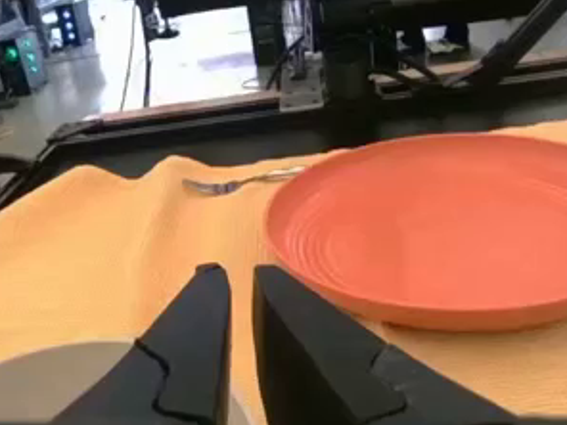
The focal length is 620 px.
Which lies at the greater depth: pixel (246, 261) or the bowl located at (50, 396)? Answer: pixel (246, 261)
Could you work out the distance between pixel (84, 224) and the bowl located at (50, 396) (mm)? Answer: about 272 millimetres
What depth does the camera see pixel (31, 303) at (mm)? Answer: about 438 millimetres
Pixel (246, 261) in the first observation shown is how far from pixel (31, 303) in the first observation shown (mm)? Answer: about 162 millimetres
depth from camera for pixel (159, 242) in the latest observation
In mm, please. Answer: about 487 millimetres
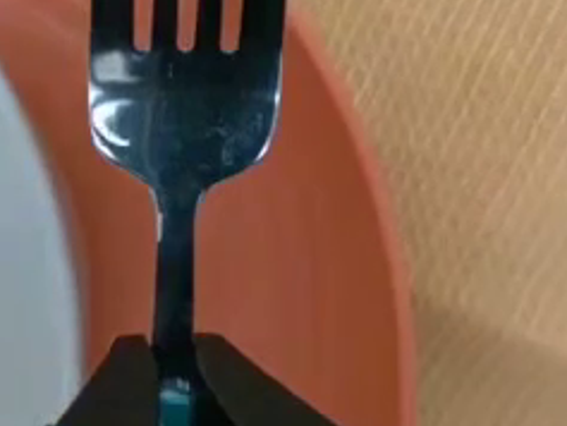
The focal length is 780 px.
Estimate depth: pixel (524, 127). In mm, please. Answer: about 165 millimetres
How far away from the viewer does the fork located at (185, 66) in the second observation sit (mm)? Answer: about 102 millimetres
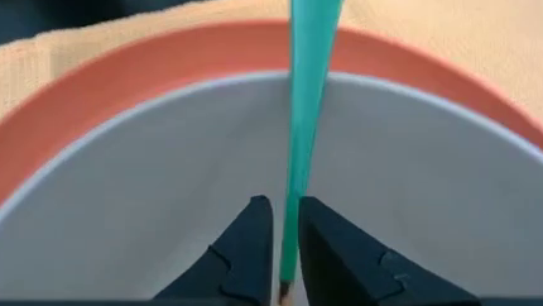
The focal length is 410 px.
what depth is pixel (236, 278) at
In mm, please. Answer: about 63 millimetres
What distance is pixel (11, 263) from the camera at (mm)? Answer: about 110 millimetres
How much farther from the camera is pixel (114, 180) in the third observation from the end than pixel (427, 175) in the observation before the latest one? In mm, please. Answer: 448 millimetres
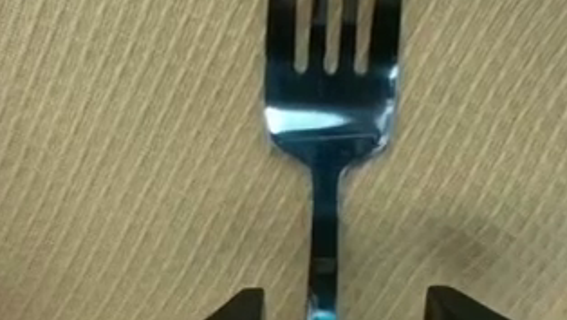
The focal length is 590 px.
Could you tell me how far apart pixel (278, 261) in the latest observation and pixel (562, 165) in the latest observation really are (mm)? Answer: about 54 millimetres
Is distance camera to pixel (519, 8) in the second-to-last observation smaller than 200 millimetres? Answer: no
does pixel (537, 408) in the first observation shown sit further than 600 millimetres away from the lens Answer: no
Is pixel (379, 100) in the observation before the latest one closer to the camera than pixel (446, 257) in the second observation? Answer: yes
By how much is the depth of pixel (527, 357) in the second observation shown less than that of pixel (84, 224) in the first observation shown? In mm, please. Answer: 378 millimetres
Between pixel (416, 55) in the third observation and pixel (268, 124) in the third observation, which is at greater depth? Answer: pixel (416, 55) in the third observation
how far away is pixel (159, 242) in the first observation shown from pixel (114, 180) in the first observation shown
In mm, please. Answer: about 159 millimetres
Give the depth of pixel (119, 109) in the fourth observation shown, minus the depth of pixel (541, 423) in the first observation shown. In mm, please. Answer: 67 millimetres
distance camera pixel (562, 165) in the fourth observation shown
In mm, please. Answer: about 103 millimetres
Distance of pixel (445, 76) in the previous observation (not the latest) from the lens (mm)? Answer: about 186 millimetres
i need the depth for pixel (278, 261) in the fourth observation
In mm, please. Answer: about 111 millimetres
